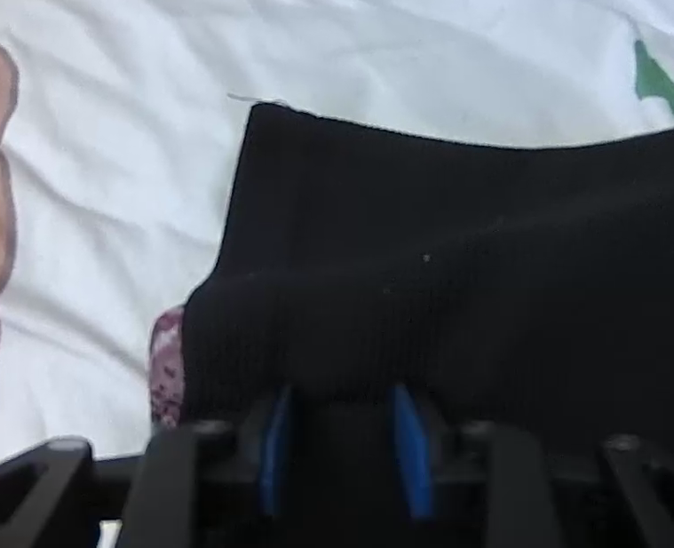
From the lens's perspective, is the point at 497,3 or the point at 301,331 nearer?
the point at 301,331

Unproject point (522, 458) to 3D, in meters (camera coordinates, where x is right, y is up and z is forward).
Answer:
(0.026, -0.026, 0.086)

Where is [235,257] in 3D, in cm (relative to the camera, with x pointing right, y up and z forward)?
(-3.1, 0.5, 20.0)

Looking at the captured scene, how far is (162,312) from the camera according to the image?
194 mm

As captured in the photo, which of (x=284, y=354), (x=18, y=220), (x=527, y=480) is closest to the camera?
(x=527, y=480)

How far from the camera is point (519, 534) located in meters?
0.069

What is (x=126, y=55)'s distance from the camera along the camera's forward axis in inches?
9.75

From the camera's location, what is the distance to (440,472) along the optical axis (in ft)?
0.302

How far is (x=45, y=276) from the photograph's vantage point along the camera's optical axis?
195 mm

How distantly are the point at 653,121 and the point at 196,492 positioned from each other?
25.4 centimetres

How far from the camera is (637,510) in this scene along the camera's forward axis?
2.79 inches

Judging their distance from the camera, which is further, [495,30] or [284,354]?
[495,30]

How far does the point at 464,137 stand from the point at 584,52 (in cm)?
8.1

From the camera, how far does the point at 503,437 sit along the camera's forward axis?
0.306ft

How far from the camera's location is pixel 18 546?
6.4 centimetres

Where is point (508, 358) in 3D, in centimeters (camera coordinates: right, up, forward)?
(4.4, -2.2, 16.4)

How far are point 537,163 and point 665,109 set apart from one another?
0.294 ft

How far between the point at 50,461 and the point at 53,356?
10.5 cm

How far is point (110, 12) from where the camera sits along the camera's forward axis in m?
0.258

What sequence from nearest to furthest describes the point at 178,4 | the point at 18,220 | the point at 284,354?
the point at 284,354 → the point at 18,220 → the point at 178,4

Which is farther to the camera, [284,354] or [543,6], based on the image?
[543,6]

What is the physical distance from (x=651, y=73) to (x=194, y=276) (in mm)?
220

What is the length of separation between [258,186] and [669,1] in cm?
24.1
